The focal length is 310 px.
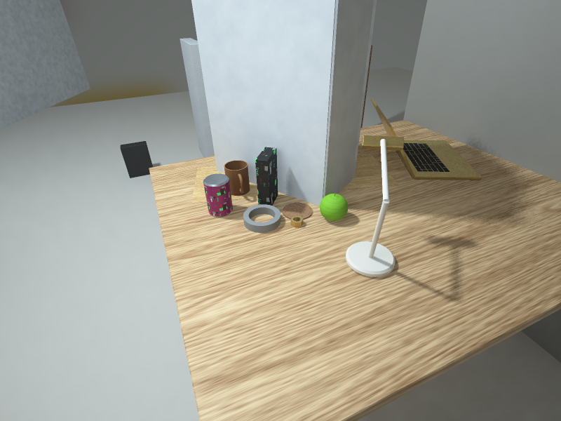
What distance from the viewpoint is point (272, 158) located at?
35.60 inches

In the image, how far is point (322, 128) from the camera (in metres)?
0.832

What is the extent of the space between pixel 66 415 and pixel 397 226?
1279 millimetres

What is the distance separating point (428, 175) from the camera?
43.11 inches

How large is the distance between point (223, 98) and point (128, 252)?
120.7 cm

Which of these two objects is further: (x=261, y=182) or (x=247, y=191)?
(x=247, y=191)

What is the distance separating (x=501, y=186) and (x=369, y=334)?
2.593 feet

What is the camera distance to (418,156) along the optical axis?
121.9 centimetres

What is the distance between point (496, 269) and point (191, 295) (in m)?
0.703

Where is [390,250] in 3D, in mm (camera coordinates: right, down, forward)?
(280, 101, 792)

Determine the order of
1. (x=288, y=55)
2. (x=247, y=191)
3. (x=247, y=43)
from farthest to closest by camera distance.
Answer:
1. (x=247, y=191)
2. (x=247, y=43)
3. (x=288, y=55)

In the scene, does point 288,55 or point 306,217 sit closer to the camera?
point 288,55

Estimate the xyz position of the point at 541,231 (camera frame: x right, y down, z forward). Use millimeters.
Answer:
(701, 58, 840)

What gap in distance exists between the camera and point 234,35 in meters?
0.853

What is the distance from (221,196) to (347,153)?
1.365 ft

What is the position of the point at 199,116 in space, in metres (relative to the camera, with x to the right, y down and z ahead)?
(-0.647, -0.754, 2.495)

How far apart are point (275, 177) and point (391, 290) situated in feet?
1.544

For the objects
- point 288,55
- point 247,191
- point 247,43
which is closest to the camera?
point 288,55

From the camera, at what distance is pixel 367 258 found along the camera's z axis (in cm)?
74.3

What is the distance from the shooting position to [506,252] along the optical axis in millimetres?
777

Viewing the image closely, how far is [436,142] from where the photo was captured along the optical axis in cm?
134.0

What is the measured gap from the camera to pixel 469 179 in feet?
3.547

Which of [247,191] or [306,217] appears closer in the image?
[306,217]
